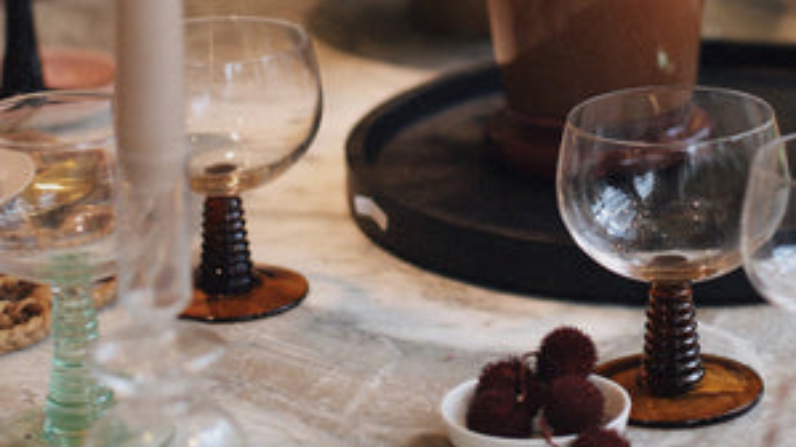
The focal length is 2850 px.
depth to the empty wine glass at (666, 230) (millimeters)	1211
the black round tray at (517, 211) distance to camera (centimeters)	140.8
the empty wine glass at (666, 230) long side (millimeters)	145
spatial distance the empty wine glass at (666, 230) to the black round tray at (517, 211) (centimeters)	21.1
